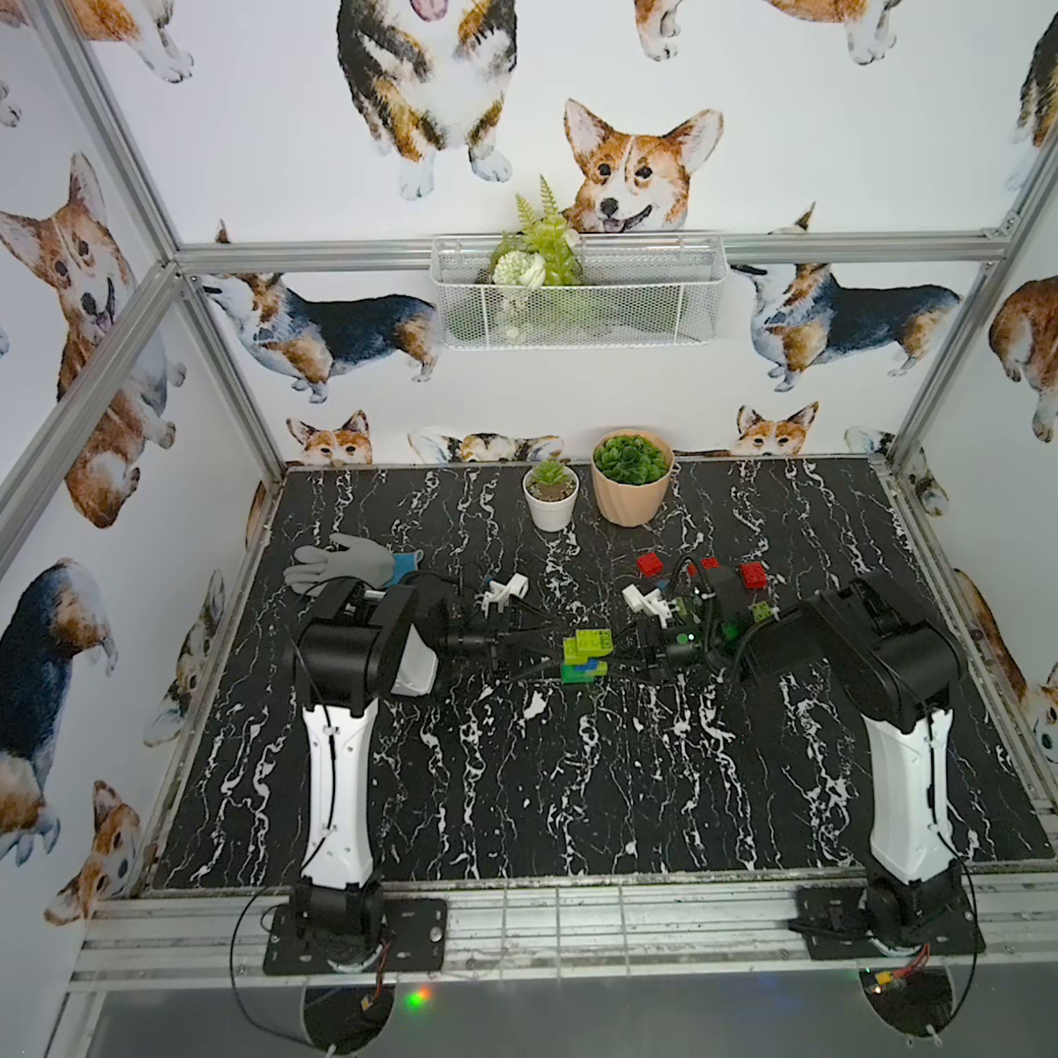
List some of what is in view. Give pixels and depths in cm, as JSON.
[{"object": "lime lego brick", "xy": [587, 642], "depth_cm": 89.5}, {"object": "small white plant pot", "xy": [552, 490], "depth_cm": 109.9}, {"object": "large beige plant pot", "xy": [631, 470], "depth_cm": 107.1}]
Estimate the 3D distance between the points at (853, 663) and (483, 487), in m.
0.771
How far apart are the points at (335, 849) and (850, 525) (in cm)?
93.9
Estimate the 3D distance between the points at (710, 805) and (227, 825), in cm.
61.6
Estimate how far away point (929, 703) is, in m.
0.596
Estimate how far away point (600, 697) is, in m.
0.945
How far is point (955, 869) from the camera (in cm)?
65.5
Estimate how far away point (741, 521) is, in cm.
115.9
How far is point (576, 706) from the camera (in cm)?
93.8
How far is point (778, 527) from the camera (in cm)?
115.5
